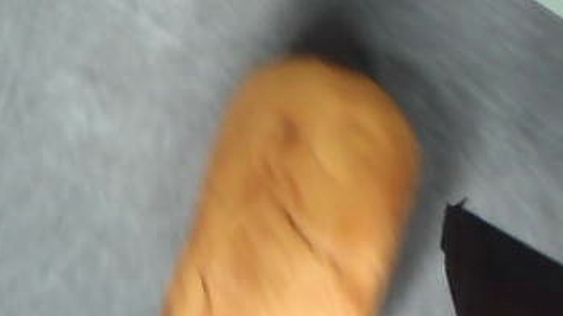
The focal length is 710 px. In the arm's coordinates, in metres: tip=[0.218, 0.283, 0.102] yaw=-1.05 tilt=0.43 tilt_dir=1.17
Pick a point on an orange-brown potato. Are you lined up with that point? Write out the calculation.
Orange-brown potato: pixel (286, 261)
Where the gripper would land: (244, 188)
Error right in the image ≈ 0.010 m
Error up in the image ≈ -0.015 m
Image right, in the arm's axes = (cos(yaw), sin(yaw)) = (cos(-1.05), sin(-1.05)) = (0.498, -0.867)
Image up, in the arm's axes = (-sin(yaw), cos(yaw)) = (0.867, 0.498)
Move = error right × image right + error up × image up = 0.010 × (0.498, -0.867) + (-0.015) × (0.867, 0.498) = (-0.008, -0.016) m
New position = tip + move = (0.218, 0.283) + (-0.008, -0.016) = (0.210, 0.267) m
Distance to move = √((-0.008)² + (-0.016)²) = 0.018 m
Lined up (within 0.02 m)? 0.018 < 0.02, so yes
